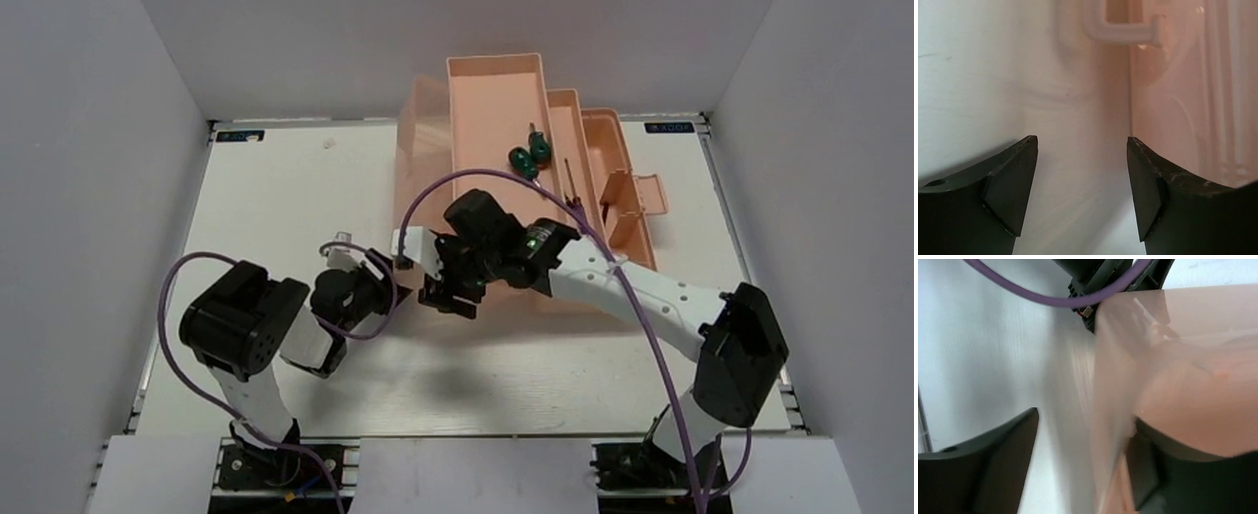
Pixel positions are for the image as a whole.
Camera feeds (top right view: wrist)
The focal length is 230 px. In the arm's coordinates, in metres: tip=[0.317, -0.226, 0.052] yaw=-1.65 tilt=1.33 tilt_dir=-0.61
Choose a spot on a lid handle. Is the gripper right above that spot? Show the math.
Lid handle: pixel (1124, 27)
Going straight down, the gripper lands at: (1037, 140)
Gap right in the image ≈ 0.034 m
Gap up in the image ≈ 0.089 m
Image right, in the arm's axes = (cos(yaw), sin(yaw)) = (cos(-1.65), sin(-1.65)) = (-0.079, -0.997)
Image up, in the arm's axes = (-sin(yaw), cos(yaw)) = (0.997, -0.079)
Move = gap right * image right + gap up * image up = 0.034 * (-0.079, -0.997) + 0.089 * (0.997, -0.079) = (0.086, -0.041) m
Target = tip + move = (0.317, -0.226) + (0.086, -0.041) = (0.403, -0.267) m
Distance to move = sqrt(0.086^2 + (-0.041)^2) = 0.095 m
Lined up (within 0.02 m)? 0.095 >= 0.02, so no
